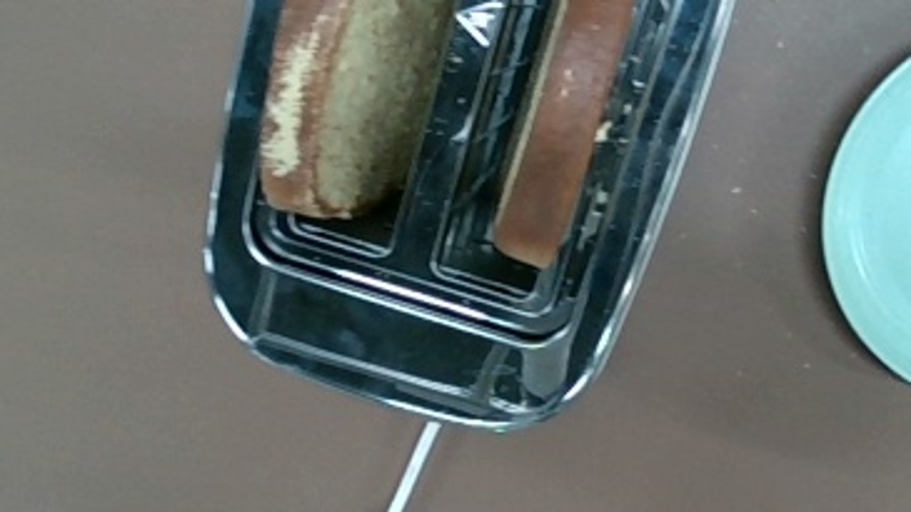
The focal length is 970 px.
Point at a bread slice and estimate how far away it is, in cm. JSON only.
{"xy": [582, 46], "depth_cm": 26.7}
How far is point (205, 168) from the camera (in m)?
0.523
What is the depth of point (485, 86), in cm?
32.0
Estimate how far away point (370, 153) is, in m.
0.329
